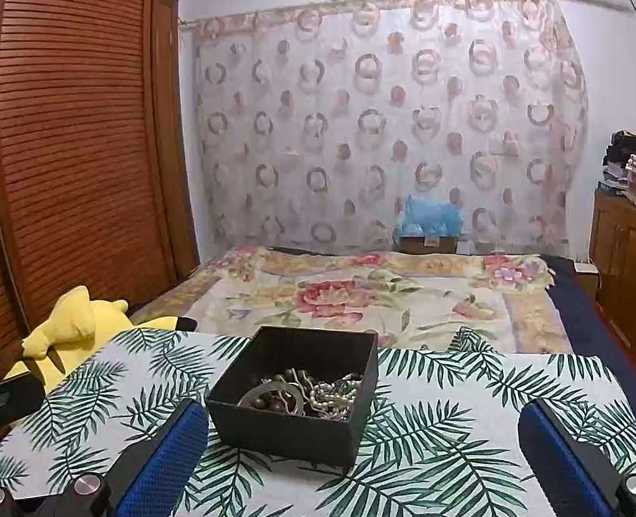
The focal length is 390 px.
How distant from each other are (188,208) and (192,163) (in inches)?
11.87

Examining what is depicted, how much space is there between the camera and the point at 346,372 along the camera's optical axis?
38.9cm

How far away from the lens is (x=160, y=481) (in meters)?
0.075

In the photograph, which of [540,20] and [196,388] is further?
[540,20]

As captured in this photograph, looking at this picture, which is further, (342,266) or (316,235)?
(316,235)

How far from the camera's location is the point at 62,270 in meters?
0.979

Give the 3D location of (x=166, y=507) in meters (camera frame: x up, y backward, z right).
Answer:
(-0.059, -0.075, -0.039)

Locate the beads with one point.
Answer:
[291,382]

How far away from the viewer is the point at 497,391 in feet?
1.127

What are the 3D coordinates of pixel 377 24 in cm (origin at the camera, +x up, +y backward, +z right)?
(133.3, -186.6, 29.3)

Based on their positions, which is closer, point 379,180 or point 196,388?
point 196,388

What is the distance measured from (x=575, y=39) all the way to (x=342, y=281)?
1881 mm

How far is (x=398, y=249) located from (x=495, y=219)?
1.925ft

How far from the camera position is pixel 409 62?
6.212 ft

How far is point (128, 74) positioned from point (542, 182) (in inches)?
80.94

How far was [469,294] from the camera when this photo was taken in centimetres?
118.9

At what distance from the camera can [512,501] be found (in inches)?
8.71

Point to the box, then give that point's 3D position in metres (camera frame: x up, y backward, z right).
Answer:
[291, 429], at (-0.133, -0.282, -0.024)

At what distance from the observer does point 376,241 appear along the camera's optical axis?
2.267m
